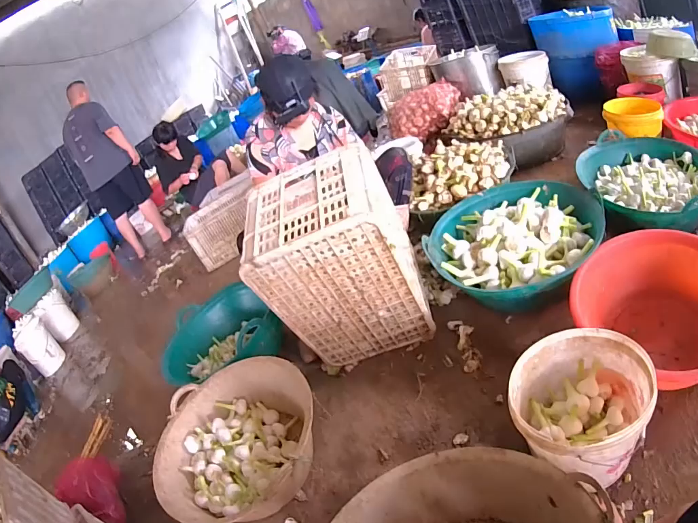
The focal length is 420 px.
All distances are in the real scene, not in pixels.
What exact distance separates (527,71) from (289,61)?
1824mm

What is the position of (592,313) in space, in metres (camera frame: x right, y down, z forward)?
(0.609, 0.120, 0.916)

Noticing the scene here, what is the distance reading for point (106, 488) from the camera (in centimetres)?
96.5

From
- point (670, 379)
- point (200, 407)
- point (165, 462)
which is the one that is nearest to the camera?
point (670, 379)

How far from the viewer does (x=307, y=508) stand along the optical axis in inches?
35.66

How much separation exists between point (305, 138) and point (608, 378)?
1.194m

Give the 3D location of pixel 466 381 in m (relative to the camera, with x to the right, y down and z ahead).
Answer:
(0.304, 0.311, 1.025)

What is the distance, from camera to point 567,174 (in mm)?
1694

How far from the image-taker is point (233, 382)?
123.1 centimetres

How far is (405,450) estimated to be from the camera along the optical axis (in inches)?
37.25

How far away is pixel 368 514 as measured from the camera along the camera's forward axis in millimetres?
691

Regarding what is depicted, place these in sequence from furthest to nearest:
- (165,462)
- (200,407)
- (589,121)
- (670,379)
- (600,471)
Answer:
(589,121)
(200,407)
(165,462)
(670,379)
(600,471)

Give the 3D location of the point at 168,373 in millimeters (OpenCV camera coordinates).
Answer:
(-718, 415, 1491)

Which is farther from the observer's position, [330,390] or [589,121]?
[589,121]

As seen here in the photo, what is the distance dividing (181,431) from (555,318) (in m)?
1.175

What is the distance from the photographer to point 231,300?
5.717ft

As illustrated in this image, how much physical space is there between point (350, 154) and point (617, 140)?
112.0 cm

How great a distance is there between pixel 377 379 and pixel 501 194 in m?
0.767

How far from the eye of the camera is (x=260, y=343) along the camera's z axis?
54.02 inches

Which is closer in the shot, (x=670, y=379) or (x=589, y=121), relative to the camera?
(x=670, y=379)

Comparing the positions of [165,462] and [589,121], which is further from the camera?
[589,121]

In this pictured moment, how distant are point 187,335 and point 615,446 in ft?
5.139

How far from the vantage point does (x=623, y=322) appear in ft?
2.930
